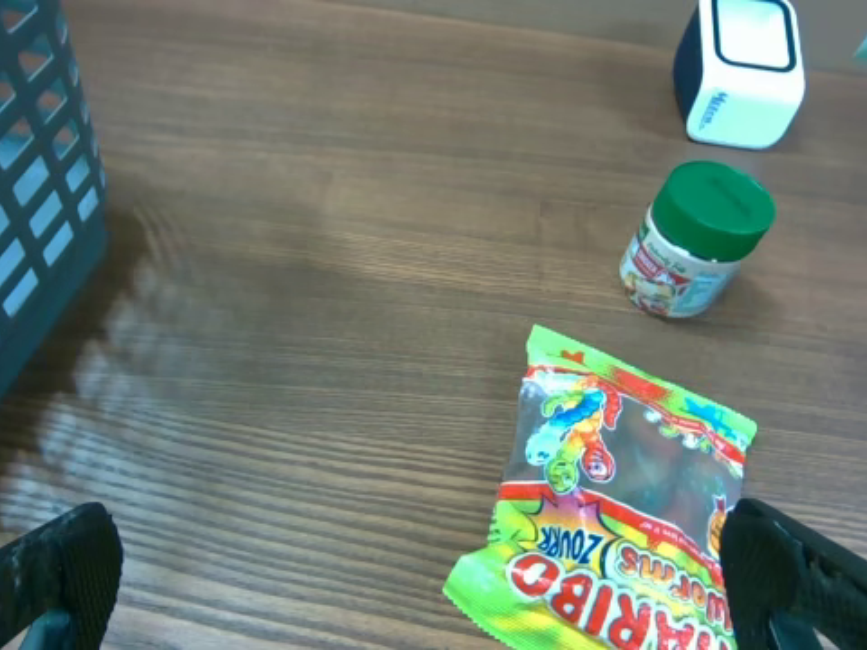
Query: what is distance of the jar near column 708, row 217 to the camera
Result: 337 mm
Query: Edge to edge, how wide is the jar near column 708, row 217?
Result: 64 mm
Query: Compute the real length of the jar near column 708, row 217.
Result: 103 mm
